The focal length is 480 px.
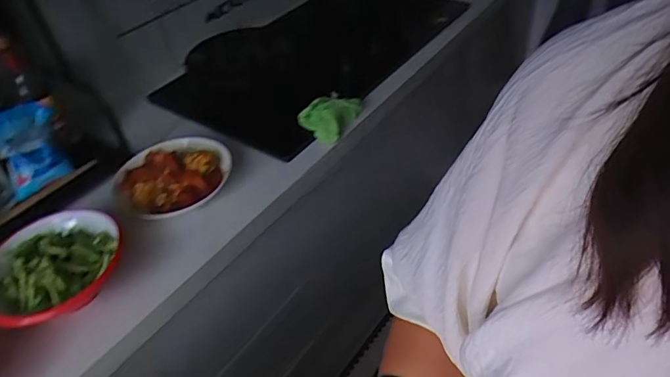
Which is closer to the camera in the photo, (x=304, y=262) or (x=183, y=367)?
(x=183, y=367)

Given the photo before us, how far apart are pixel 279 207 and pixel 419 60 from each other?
489 mm

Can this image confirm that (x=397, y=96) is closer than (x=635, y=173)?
No

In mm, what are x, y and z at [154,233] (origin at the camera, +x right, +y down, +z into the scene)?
(-295, 74, 790)

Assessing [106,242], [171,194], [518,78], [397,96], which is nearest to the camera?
[518,78]

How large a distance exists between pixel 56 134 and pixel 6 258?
0.32 meters

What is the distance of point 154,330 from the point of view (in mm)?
722

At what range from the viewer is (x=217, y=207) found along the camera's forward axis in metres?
0.82

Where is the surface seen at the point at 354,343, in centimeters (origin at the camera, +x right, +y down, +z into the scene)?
(5.7, 45.5, 142.2)

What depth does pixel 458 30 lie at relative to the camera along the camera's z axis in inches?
46.87

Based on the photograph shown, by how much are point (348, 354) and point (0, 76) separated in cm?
107.9

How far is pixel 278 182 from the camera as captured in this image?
0.87m

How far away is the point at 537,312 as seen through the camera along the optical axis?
9.00 inches

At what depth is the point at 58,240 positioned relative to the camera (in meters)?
0.74

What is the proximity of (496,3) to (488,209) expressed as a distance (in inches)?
47.18

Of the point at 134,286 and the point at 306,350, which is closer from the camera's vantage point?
the point at 134,286

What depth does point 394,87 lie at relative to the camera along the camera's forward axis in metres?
1.03

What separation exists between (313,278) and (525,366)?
0.88 meters

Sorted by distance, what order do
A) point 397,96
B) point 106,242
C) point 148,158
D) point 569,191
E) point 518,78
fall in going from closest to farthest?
point 569,191 < point 518,78 < point 106,242 < point 148,158 < point 397,96

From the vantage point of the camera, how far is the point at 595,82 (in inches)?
8.41

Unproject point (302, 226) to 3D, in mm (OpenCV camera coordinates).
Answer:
(-66, 77, 987)

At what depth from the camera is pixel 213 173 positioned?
86.5 centimetres

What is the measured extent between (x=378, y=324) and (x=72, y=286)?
1018 millimetres
